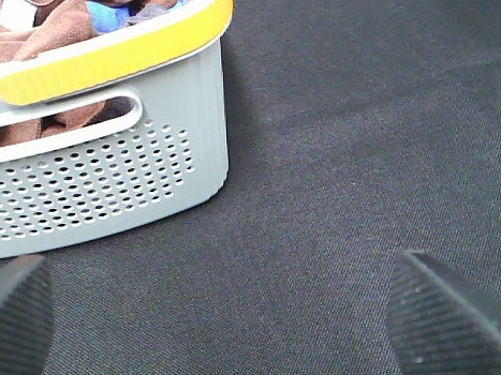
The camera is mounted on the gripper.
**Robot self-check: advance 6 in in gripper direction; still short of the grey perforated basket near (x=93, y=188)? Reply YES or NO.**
YES

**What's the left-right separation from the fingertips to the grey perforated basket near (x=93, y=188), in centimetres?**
For the fingers to line up with the grey perforated basket near (x=93, y=188), the hand should shift 8.5 cm to the left.

